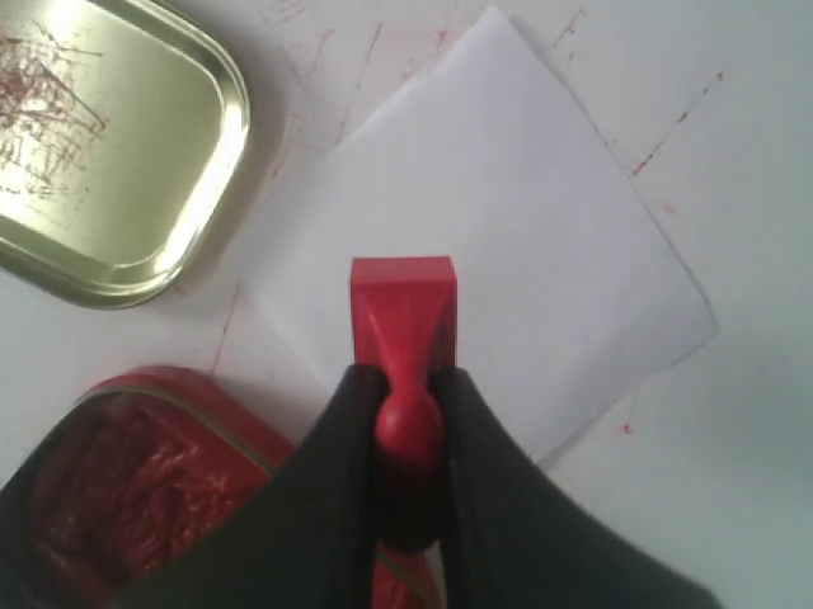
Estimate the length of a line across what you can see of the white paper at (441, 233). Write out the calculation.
True span ≈ 11.1 cm
Edge pixels: (357, 132), (592, 416)
Span in pixels = √((592 - 357)² + (416 - 132)²) = 369 px
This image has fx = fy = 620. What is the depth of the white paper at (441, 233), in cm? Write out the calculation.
Depth = focal length × true span / span in pixels = 620 × 11.1 / 369 = 18.7 cm
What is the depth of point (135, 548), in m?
0.187
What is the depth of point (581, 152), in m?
0.182
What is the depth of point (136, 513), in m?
0.185
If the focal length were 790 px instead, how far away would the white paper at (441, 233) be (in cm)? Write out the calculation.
Depth = focal length × true span / span in pixels = 790 × 11.1 / 369 = 23.8 cm
